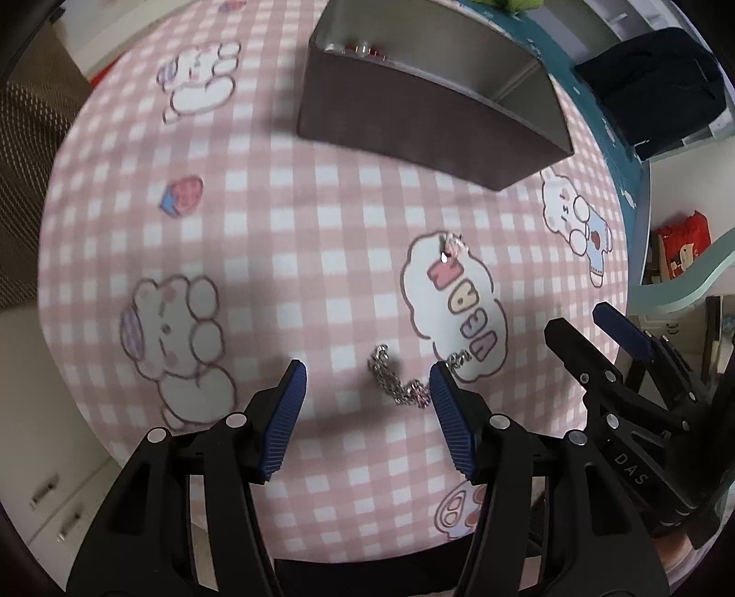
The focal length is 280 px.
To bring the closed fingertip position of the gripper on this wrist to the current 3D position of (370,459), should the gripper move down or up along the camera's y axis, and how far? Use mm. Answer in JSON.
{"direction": "down", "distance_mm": 57}

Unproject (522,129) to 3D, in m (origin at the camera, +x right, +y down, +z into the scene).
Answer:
(0.073, -0.078, 0.102)

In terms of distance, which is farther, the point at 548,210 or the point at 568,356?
the point at 548,210

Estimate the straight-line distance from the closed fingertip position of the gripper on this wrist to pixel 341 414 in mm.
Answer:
31

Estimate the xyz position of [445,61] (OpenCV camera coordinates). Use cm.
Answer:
(5.6, -17.0, 14.6)

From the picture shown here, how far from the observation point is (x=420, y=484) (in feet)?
0.48

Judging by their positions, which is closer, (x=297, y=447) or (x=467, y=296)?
(x=297, y=447)

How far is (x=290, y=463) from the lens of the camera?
0.13 meters

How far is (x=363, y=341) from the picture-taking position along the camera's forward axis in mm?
141

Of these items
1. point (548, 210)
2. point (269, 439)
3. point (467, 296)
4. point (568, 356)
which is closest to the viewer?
point (269, 439)

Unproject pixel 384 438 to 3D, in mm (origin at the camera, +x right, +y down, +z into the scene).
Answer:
(9, 79, 142)

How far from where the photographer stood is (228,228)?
0.12 metres

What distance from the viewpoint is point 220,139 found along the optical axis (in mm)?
123

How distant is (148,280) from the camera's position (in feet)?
0.36

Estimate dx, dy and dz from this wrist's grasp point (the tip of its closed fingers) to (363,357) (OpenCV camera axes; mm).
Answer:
(-2, -4, 10)

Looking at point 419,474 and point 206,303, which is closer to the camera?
point 206,303

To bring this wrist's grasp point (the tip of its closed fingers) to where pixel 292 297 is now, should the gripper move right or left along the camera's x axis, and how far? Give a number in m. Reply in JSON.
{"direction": "left", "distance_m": 0.036}

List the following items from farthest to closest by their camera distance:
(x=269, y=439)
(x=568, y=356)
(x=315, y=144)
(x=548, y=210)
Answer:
(x=548, y=210)
(x=315, y=144)
(x=568, y=356)
(x=269, y=439)

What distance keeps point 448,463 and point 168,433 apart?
15.9cm

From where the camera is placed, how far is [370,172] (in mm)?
146

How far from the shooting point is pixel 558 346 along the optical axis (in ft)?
0.40

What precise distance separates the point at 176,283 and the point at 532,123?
0.760ft

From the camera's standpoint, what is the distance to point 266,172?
131mm

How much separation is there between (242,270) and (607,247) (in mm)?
329

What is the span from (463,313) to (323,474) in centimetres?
12.2

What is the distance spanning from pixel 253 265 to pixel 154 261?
56 millimetres

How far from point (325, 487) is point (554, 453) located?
0.12 m
